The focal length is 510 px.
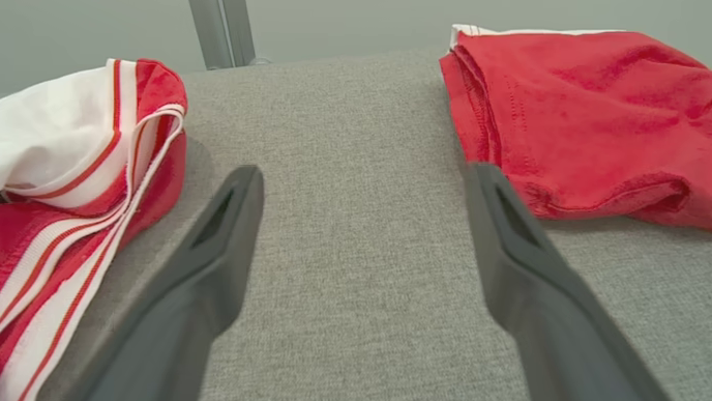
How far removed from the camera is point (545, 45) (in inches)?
12.05

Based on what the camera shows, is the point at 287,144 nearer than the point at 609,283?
No

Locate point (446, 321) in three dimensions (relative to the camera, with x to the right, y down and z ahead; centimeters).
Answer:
(3.6, 4.8, 21.3)

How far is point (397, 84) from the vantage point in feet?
1.229

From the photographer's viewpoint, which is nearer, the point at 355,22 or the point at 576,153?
the point at 576,153

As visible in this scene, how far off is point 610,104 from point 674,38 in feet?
2.019

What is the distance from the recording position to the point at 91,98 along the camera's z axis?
0.275 metres

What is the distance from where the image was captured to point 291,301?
8.77 inches

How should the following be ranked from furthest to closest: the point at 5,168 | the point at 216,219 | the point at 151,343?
the point at 5,168 > the point at 216,219 > the point at 151,343

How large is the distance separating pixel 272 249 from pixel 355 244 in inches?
1.54

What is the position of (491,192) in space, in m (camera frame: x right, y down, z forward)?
(0.025, -0.002, 0.096)

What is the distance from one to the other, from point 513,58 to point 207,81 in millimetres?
242

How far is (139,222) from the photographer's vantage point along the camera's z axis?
250 millimetres

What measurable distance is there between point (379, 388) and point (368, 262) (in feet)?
0.189

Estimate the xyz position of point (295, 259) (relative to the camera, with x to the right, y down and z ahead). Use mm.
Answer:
(-28, 27, 239)

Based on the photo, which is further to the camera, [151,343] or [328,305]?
[328,305]

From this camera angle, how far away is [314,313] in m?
0.218

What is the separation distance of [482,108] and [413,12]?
1.564 feet

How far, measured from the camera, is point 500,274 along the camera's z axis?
8.6cm

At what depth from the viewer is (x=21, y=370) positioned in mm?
188

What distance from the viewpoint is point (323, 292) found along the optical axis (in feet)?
0.740

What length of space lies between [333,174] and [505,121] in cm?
9.6

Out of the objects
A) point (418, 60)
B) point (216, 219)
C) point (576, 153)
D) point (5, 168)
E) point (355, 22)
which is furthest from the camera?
point (355, 22)
